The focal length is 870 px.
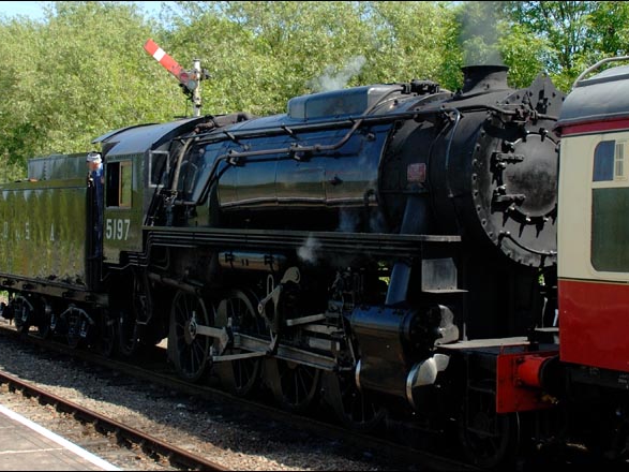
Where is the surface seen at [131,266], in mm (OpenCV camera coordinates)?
(-2664, 444, 12668)

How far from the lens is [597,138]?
6192mm

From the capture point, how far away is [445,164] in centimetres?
781

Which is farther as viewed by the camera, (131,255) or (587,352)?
(131,255)

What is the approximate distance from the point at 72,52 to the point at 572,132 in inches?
935

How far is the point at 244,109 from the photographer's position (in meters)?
21.2

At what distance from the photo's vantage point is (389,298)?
25.7 ft

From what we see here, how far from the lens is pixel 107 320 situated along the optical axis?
1375 cm

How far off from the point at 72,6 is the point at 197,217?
1376 inches

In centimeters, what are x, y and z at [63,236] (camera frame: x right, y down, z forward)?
(-411, 1, 1428)

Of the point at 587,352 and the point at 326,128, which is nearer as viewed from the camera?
the point at 587,352

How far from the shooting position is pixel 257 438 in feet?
29.3

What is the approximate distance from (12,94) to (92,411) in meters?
21.4

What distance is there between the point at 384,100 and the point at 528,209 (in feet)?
6.95

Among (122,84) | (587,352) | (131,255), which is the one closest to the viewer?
(587,352)

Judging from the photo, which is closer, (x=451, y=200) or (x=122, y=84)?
(x=451, y=200)

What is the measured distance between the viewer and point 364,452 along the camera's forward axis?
8.23 meters

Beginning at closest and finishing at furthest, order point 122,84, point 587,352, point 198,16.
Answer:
point 587,352 → point 122,84 → point 198,16

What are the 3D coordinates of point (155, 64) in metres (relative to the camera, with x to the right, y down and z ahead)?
(-4.90, -5.28, 26.92)

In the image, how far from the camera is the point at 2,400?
35.9 feet

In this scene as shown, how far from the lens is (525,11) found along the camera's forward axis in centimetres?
1245

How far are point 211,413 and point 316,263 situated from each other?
8.27 ft

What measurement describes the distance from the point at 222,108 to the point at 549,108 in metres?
14.0
